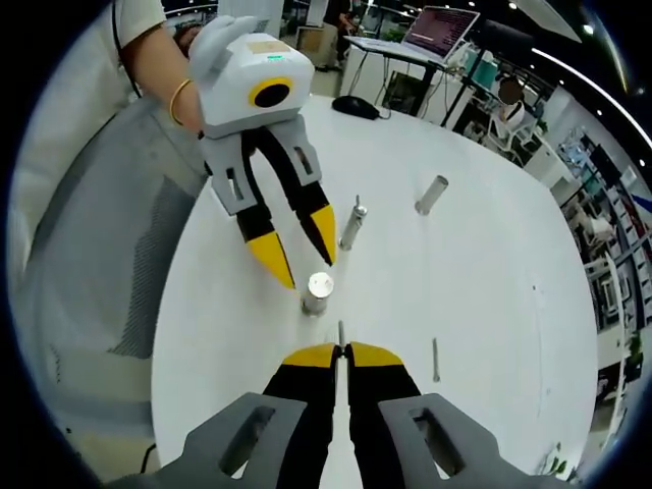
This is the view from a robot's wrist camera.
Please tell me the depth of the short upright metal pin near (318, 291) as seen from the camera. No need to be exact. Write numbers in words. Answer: six inches
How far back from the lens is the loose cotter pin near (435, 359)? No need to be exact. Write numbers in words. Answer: eight inches
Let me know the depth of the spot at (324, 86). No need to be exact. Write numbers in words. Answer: ninety inches
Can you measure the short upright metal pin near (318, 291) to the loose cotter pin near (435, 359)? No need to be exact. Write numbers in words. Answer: six inches
